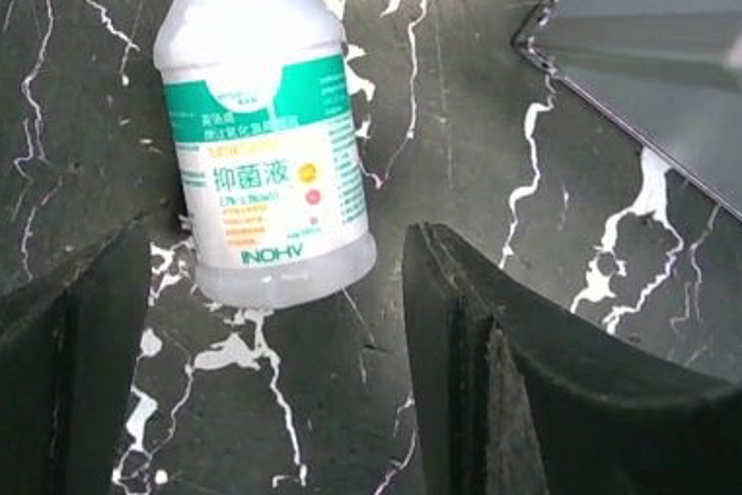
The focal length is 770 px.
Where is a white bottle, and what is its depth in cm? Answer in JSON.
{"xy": [248, 45], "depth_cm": 16.7}
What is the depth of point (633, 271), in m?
0.222
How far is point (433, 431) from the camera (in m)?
0.116
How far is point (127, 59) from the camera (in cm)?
21.0
